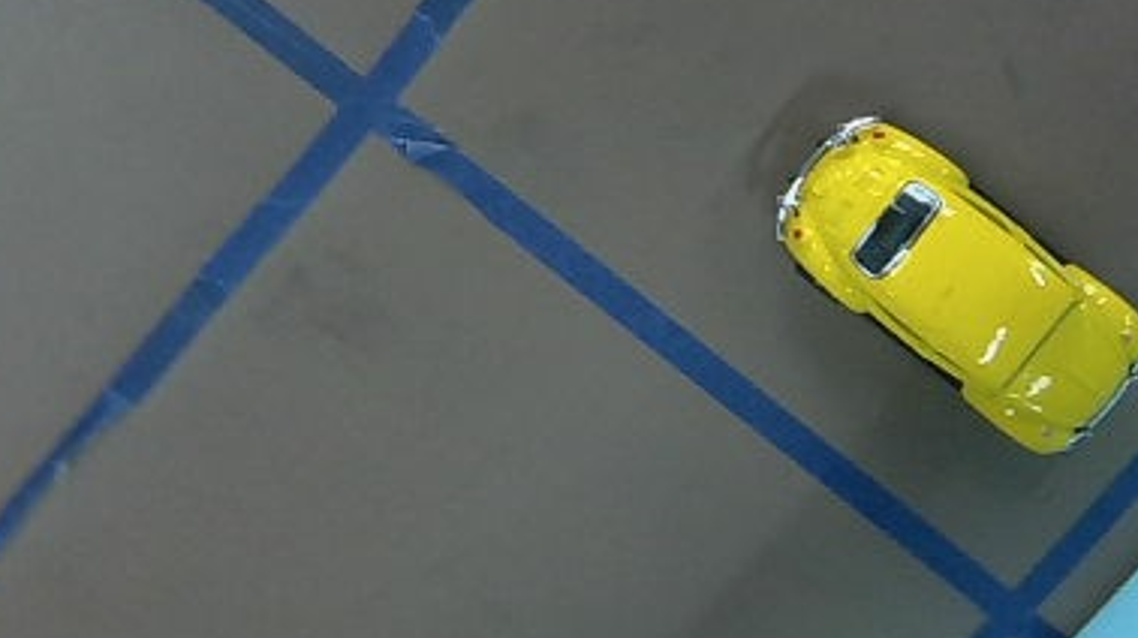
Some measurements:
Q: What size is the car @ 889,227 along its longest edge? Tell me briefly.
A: Around 0.103 metres long.
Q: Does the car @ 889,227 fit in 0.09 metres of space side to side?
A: yes
